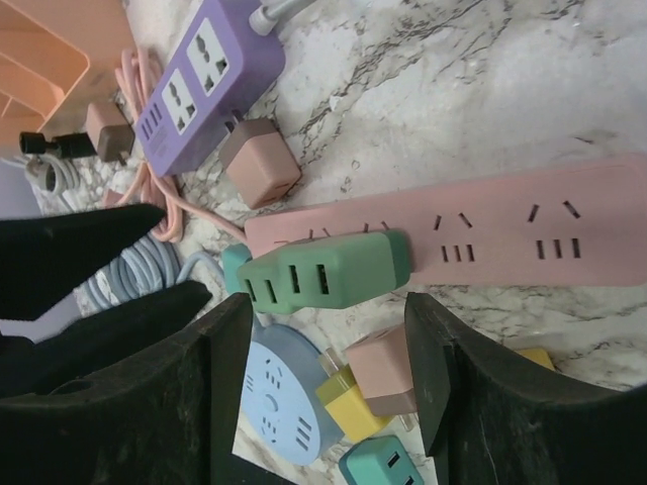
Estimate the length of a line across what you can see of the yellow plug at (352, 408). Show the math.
True span ~ 4.4 cm
Opposite edges: (328, 379), (374, 433)
Apparent span = sqrt((374 - 328)**2 + (433 - 379)**2) = 71 px
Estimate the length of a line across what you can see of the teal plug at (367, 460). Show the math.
True span ~ 5.0 cm
Opposite edges: (340, 460), (410, 460)
Apparent span = 410 - 340 = 70 px
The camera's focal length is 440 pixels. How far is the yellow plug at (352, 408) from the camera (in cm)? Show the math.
Distance from the camera = focal length * true span / apparent span = 440 * 4.4 / 71 = 27.3 cm
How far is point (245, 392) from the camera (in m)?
0.37
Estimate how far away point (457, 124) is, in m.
0.20
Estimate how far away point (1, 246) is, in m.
0.14
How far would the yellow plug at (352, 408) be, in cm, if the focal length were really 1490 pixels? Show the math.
Distance from the camera = focal length * true span / apparent span = 1490 * 4.4 / 71 = 92.3 cm
